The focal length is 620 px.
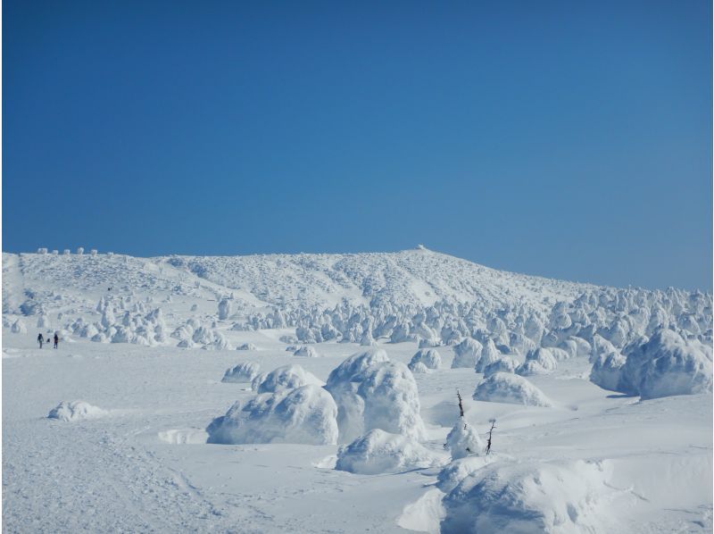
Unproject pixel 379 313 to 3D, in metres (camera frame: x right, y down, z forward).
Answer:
(2.47, 5.09, 67.75)

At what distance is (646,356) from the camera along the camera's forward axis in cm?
1762

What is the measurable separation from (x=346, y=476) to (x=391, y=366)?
426 centimetres

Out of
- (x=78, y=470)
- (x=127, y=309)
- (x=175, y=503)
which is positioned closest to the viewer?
(x=175, y=503)

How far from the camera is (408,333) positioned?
49594mm

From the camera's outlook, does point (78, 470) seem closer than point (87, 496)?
No

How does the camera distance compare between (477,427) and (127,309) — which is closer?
(477,427)

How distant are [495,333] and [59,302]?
4871 cm

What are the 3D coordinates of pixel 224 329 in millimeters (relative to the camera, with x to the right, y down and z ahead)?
(-11986, 5610, 56375)

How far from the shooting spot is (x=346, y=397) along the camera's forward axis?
13352 mm

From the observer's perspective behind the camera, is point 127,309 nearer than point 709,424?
No

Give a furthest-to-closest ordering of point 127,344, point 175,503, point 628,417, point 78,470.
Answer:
point 127,344, point 628,417, point 78,470, point 175,503

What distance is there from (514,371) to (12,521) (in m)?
20.2

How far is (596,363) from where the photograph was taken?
66.6 feet

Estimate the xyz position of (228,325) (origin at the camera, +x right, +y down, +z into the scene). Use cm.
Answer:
(-1252, 571, 6094)

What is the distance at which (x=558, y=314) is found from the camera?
55781 mm

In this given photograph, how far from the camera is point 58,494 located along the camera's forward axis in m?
8.96

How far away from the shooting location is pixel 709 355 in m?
17.0

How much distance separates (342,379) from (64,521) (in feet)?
23.6

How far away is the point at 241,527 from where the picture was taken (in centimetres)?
739

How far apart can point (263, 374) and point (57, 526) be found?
1093 cm

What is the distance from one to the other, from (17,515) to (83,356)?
82.5 ft

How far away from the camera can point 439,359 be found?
30.6m
